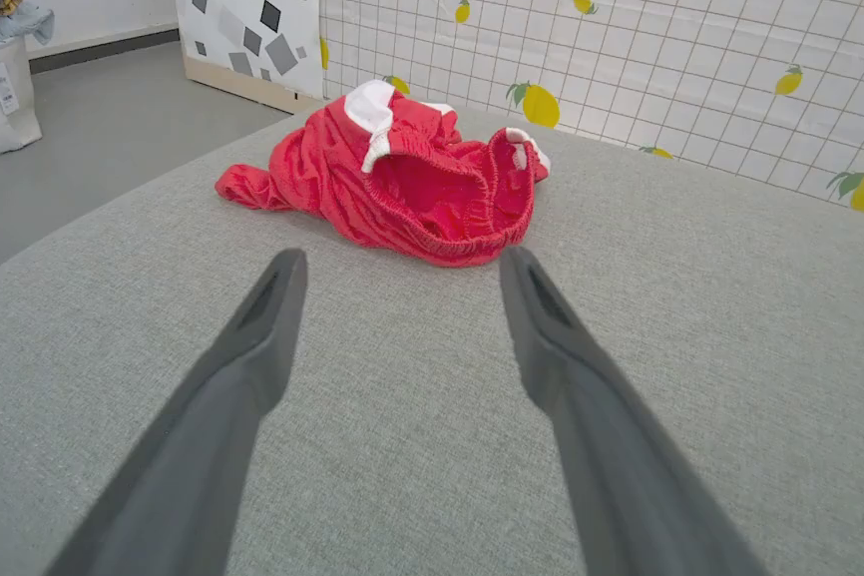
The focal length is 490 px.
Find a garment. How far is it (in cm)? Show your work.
Position in the image: (419, 193)
Endpoints: (288, 135), (530, 217)
Apparent size = √((530 - 288)² + (217 - 135)²) = 256 px
Actual size ≈ 15.6 cm
Depth = focal length · actual size / apparent size = 490 · 15.6 / 256 = 29.9 cm
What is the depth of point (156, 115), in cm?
124.3
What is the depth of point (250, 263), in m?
0.293
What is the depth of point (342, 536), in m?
0.174
